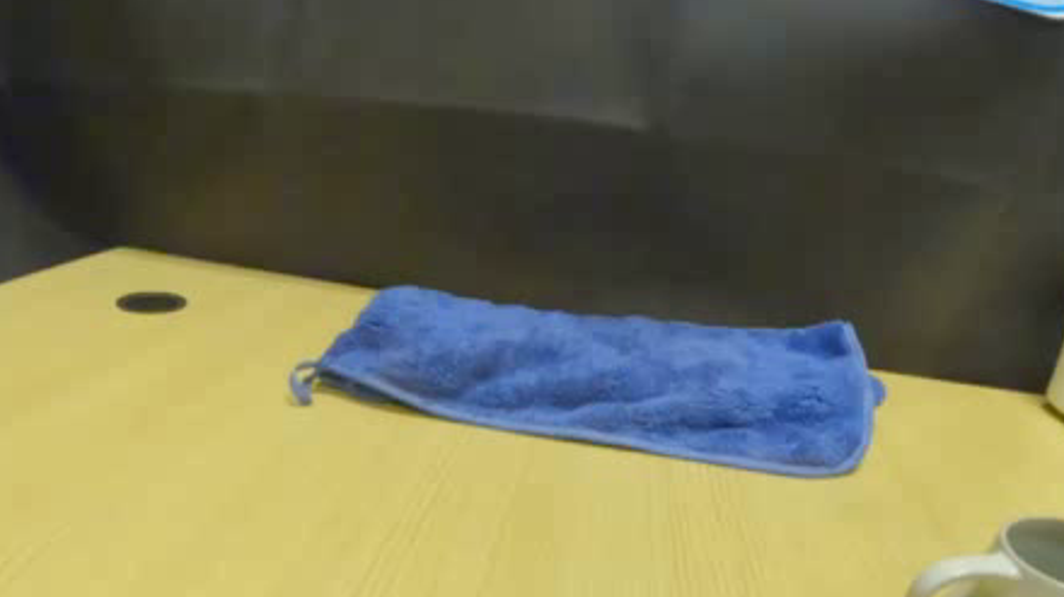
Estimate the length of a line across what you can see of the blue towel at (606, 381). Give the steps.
Real span ≈ 37.3 cm
Opposite edges: (319, 358), (876, 403)
Span in the image = √((876 - 319)² + (403 - 358)²) = 559 px
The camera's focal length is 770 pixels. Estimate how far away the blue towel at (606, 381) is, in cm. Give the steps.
Distance = focal length × real span / span in the image = 770 × 37.3 / 559 = 51.4 cm
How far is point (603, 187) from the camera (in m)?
0.65
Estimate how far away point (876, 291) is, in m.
0.67
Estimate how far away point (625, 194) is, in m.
0.65
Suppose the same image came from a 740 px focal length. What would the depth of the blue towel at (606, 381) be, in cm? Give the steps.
Distance = focal length × real span / span in the image = 740 × 37.3 / 559 = 49.4 cm
